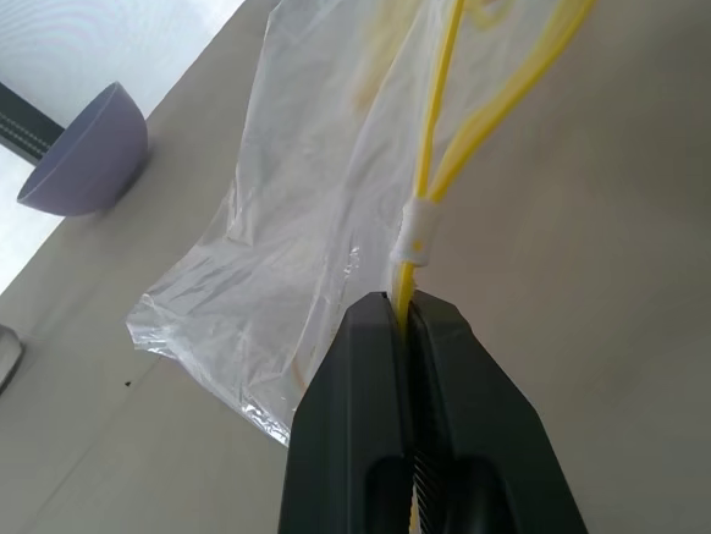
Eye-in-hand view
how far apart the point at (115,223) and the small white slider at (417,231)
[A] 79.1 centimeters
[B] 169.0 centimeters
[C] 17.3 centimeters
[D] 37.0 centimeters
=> D
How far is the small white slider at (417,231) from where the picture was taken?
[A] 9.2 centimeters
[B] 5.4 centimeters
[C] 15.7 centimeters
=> A
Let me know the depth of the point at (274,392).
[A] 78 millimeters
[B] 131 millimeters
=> B
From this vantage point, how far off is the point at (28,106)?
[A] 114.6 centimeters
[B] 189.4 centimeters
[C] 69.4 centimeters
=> C
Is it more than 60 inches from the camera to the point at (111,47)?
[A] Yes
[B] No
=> B
